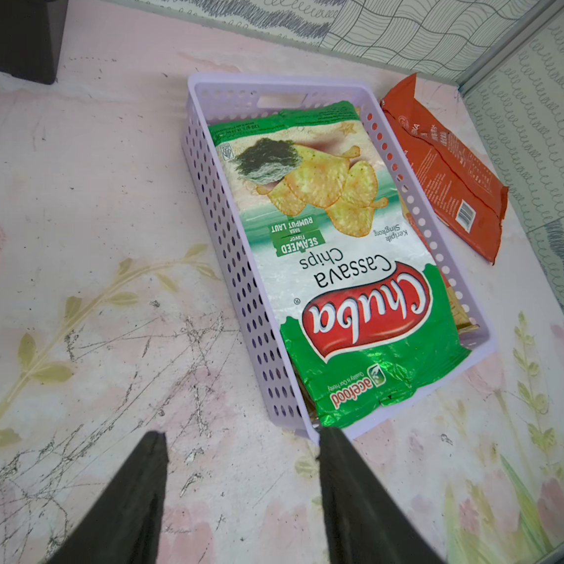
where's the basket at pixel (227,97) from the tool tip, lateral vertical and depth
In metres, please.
Left by 0.018 metres, up by 0.071 metres and forward by 0.343 metres.
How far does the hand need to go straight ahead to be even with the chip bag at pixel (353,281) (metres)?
0.202 metres.
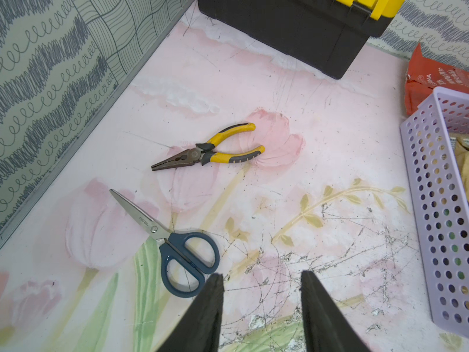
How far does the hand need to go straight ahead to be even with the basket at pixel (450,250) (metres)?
0.121 metres.
